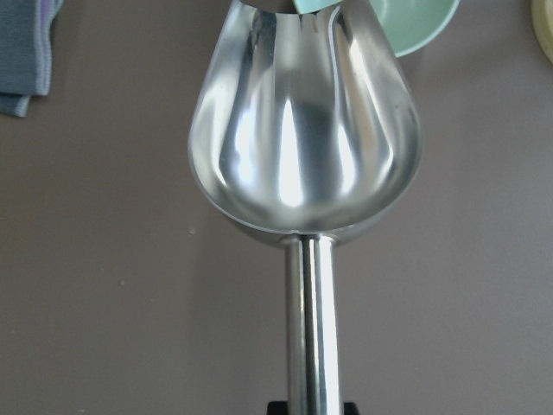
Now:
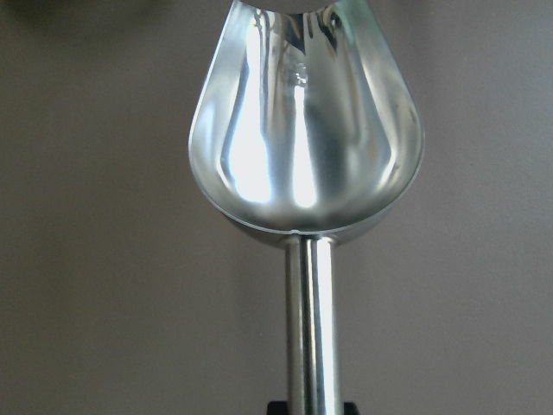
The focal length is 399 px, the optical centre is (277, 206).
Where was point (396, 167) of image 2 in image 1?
moved
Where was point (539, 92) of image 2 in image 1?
out of view
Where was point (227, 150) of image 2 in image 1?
moved
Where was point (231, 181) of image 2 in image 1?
moved
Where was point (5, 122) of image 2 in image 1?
hidden
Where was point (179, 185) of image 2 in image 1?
[396, 243]
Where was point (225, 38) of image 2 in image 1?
moved
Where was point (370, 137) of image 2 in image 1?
moved
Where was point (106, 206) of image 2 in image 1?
hidden
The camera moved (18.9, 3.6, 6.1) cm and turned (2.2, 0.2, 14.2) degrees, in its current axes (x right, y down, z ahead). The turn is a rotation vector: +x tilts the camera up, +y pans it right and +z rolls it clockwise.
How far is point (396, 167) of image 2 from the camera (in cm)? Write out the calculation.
Match in image 1: it moved, so can't triangulate
Depth by eye ~ 12.2 cm
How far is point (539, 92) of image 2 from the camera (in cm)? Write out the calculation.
Match in image 1: out of view, so can't triangulate
Depth by eye ~ 30.5 cm
